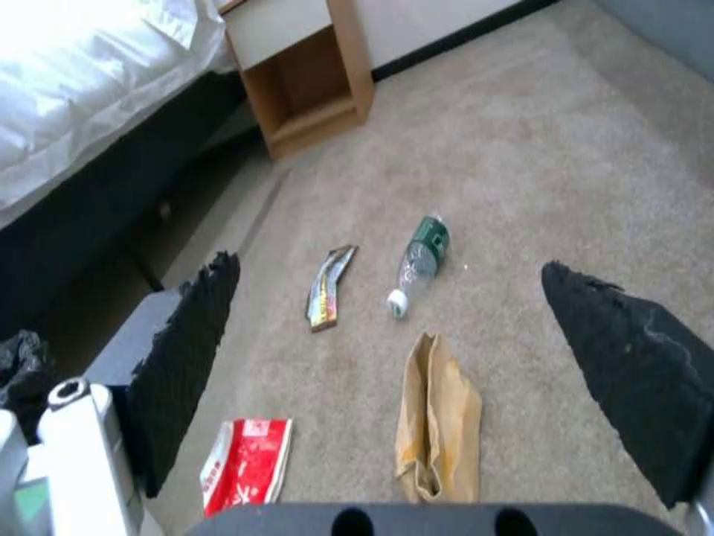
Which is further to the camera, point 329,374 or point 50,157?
point 50,157

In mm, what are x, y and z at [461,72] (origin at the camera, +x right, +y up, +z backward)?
(367, 529, -1289)

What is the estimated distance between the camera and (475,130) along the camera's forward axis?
0.95 metres

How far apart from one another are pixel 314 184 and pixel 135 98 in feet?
1.64

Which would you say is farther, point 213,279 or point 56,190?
point 56,190

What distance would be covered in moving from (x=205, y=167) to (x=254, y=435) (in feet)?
5.21

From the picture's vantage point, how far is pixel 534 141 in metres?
0.80

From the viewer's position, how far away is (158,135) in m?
1.03

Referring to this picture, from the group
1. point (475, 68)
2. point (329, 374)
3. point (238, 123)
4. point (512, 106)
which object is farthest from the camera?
point (238, 123)

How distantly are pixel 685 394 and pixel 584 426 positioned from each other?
1.245ft

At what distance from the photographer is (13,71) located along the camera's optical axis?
26.10 inches

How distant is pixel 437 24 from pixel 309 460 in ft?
4.70

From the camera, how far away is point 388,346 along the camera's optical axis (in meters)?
0.57

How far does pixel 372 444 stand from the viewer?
1.547ft

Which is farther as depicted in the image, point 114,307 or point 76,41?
point 114,307

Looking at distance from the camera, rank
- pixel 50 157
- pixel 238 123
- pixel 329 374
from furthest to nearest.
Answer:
pixel 238 123 → pixel 50 157 → pixel 329 374

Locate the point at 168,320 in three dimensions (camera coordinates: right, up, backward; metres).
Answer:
(-0.043, -0.009, -0.081)

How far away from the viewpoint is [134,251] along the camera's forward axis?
94.5 cm

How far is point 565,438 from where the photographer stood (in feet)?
1.27

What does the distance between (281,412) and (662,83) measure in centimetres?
91.5

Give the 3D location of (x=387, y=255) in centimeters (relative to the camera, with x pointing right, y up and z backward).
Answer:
(5.7, 2.1, -73.6)

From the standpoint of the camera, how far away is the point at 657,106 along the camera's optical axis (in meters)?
0.71

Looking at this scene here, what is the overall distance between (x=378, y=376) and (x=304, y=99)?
1.27 meters
